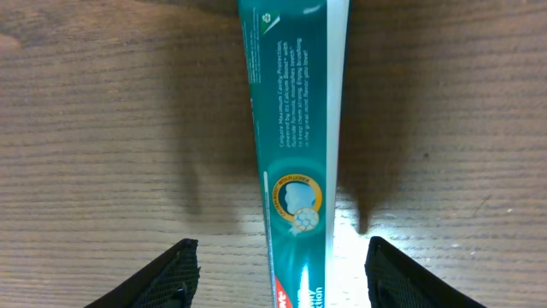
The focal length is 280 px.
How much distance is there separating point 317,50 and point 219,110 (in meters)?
0.040

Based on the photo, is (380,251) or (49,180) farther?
(49,180)

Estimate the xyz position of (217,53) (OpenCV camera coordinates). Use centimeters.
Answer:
(-1.8, -3.2, 8.8)

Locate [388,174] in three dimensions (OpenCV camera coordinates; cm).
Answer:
(3.9, 0.7, 9.4)

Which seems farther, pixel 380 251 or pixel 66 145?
pixel 66 145

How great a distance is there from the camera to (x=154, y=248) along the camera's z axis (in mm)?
115

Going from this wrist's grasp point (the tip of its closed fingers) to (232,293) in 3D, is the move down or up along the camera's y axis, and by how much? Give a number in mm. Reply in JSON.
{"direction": "down", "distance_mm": 26}

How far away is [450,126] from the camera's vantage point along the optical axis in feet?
0.287

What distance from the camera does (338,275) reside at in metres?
0.110

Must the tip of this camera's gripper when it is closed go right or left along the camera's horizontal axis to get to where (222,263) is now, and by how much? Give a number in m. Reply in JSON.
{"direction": "left", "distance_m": 0.021}

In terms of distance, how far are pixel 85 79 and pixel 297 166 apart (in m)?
0.079

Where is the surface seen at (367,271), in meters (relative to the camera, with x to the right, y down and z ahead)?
(0.031, 0.040, 0.094)

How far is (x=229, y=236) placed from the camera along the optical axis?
10.9 centimetres

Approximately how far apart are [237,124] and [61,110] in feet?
0.214

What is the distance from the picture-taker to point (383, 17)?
8.0 cm

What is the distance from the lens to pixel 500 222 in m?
0.096

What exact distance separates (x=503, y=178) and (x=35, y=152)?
170 mm

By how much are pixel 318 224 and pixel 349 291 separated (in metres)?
0.048

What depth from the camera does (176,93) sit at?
0.093 m

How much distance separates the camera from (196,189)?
104mm

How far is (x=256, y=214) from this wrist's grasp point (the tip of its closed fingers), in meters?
0.016

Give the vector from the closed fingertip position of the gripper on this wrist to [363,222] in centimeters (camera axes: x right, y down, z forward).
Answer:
(3.3, -0.9, 0.6)

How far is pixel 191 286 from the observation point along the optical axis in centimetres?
9.0

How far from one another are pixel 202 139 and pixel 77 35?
53 mm
